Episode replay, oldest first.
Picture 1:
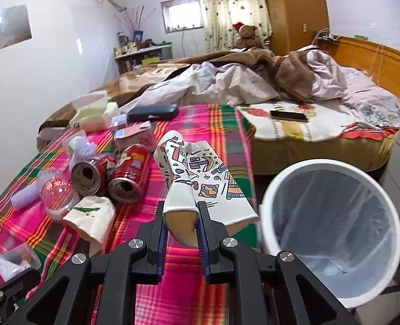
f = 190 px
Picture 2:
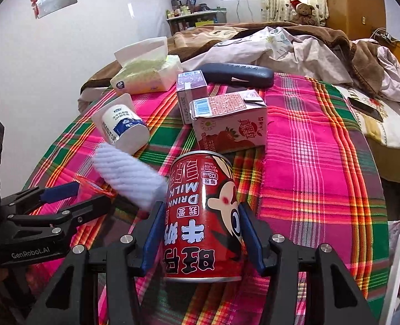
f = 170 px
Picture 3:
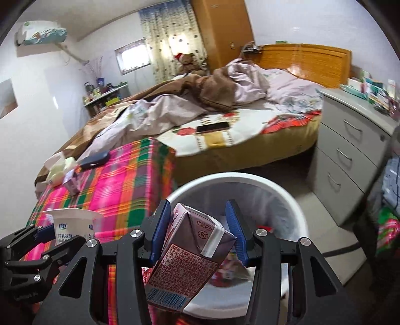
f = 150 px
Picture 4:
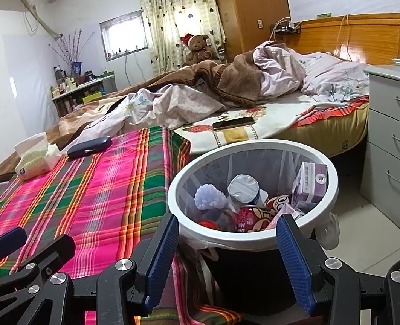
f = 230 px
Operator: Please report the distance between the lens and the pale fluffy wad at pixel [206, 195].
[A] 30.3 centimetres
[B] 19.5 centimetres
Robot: [A]
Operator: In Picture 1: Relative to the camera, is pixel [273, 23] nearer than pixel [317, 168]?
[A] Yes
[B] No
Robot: [B]
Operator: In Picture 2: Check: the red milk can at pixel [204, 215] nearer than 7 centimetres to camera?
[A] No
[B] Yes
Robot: [A]
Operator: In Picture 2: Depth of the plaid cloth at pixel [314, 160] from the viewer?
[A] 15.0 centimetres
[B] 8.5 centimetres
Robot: [A]
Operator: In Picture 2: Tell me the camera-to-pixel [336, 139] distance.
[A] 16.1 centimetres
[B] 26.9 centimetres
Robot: [A]
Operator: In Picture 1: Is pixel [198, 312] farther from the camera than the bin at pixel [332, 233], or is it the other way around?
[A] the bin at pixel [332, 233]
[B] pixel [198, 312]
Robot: [A]
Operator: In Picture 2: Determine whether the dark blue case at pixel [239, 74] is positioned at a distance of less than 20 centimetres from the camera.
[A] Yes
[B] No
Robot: [B]
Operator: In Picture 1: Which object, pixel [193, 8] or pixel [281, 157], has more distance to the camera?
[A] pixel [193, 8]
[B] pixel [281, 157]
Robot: [A]
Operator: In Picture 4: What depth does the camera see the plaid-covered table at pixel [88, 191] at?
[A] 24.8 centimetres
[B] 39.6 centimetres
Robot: [B]
